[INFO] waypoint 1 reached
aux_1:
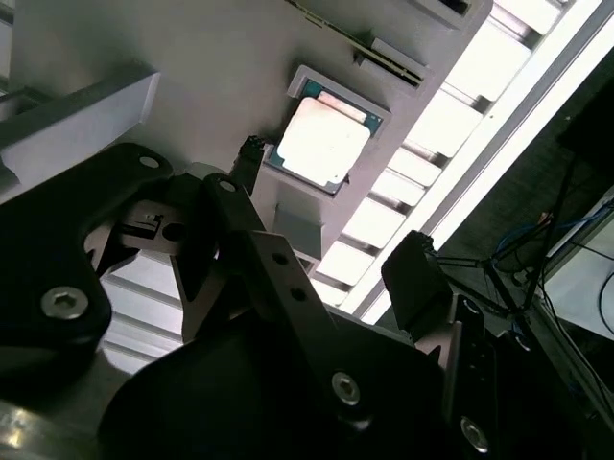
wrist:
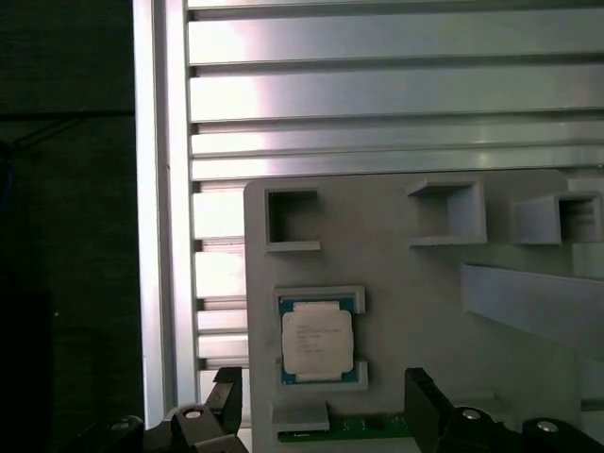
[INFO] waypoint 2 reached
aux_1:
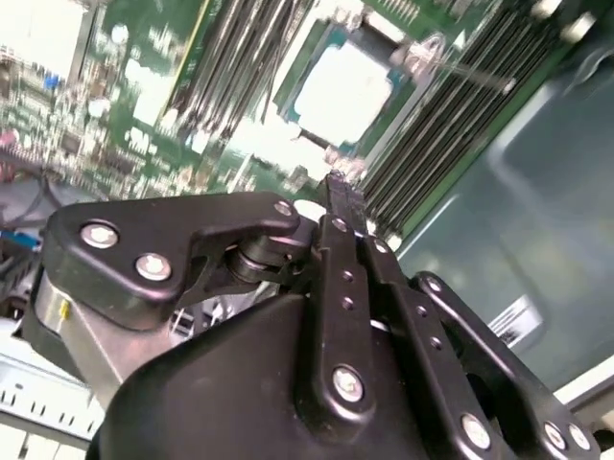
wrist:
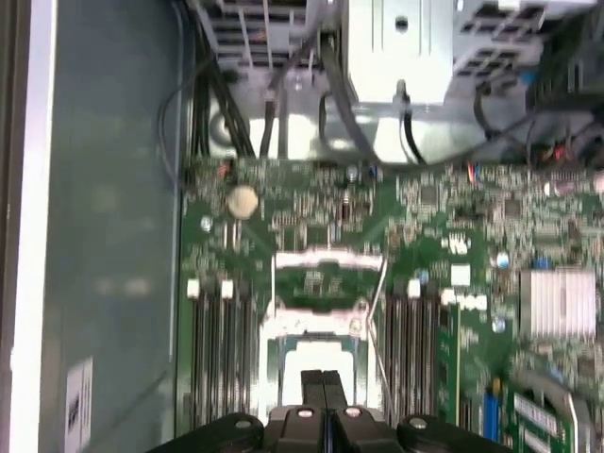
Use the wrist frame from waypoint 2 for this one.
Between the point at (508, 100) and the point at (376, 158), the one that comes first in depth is the point at (376, 158).
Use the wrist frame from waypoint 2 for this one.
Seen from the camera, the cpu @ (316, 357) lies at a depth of 0.236 m.
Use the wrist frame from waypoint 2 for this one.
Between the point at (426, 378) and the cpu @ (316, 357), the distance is 0.073 m.
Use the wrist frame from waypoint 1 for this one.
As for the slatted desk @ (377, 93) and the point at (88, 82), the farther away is the point at (88, 82).
